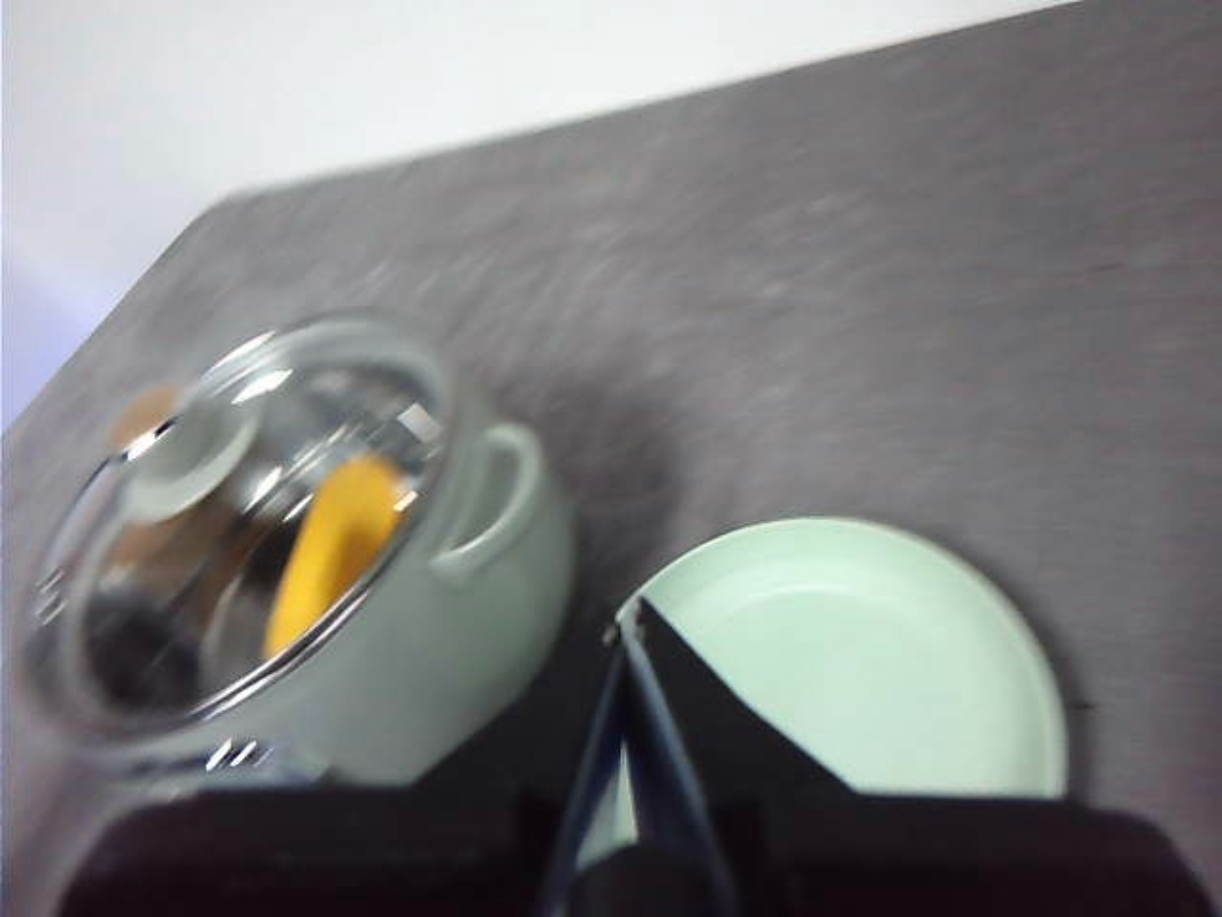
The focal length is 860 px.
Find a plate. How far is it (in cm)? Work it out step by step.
Position in the image: (846, 629)
Opposite edges: (727, 535), (1062, 792)
Size in pixels = sqrt((1062 - 727)^2 + (792 - 535)^2) = 422 px
Actual size ≈ 17.3 cm
Distance from the camera = focal length * actual size / size in pixels = 860 * 17.3 / 422 = 35.3 cm
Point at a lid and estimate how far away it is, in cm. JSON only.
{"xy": [252, 497], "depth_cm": 48.0}
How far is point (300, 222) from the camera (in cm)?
95.9
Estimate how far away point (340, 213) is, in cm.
92.7
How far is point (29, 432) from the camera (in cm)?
89.7
